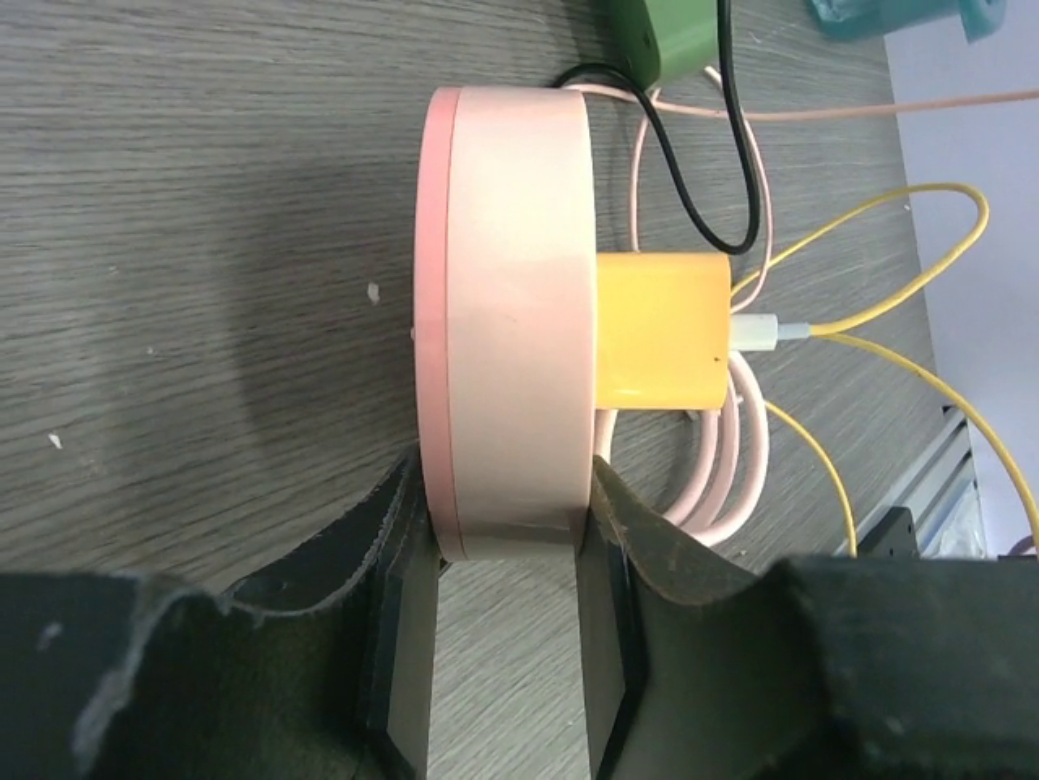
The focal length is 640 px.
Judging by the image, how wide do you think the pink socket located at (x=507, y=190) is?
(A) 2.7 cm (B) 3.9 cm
A

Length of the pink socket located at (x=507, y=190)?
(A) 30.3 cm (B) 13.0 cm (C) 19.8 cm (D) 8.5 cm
D

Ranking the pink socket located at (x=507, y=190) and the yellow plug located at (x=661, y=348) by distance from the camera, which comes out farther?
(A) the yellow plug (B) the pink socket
A

